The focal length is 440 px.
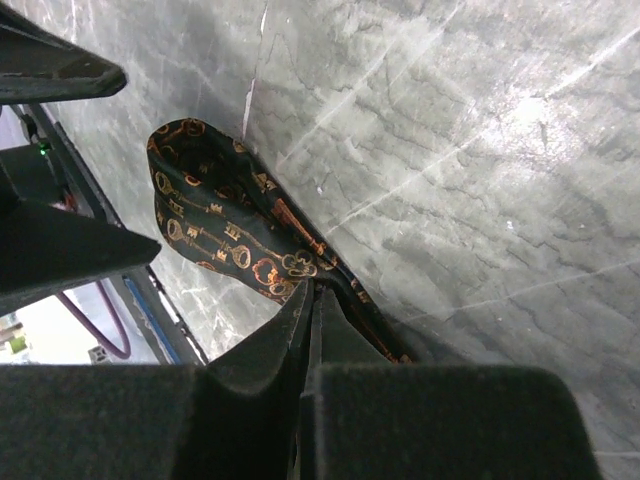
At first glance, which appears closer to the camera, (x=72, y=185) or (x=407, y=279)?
(x=407, y=279)

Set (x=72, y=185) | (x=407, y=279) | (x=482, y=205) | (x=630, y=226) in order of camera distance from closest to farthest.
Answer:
(x=630, y=226), (x=482, y=205), (x=407, y=279), (x=72, y=185)

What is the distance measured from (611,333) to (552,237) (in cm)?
2.2

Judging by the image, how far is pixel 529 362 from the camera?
0.101 metres

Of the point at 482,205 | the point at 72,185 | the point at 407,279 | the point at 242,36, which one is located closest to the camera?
the point at 482,205

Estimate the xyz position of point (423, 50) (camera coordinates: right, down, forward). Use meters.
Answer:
(0.023, -0.041, 0.094)

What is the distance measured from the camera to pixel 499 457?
0.029 metres

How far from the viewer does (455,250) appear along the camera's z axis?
0.106 m

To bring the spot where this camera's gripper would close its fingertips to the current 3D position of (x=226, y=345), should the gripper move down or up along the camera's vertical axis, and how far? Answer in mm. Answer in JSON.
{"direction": "down", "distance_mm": 46}

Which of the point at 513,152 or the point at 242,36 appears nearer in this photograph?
the point at 513,152

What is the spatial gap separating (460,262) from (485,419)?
0.260ft

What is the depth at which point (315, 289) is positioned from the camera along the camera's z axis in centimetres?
13.6

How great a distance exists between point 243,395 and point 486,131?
0.241 feet

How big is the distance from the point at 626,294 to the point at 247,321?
179 mm

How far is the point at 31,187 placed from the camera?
0.409 metres

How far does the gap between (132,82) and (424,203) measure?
19.2 cm

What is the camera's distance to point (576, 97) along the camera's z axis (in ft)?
0.242

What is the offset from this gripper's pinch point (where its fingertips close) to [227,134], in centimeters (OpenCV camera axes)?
(-3.5, -6.0, 2.4)

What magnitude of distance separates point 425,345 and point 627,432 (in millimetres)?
52

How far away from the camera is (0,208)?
20.3cm

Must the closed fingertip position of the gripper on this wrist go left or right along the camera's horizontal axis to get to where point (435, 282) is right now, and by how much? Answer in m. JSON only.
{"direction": "right", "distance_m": 0.032}

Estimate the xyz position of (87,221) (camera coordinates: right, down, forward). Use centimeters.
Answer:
(-10.9, -0.9, 20.6)

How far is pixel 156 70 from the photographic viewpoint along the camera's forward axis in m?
0.204

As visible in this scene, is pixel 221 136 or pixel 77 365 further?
pixel 221 136

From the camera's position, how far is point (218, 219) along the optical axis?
151 mm

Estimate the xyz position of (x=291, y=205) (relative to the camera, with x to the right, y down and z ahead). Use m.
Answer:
(-0.010, -0.012, 0.153)

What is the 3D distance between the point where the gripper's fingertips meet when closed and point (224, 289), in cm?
9.9
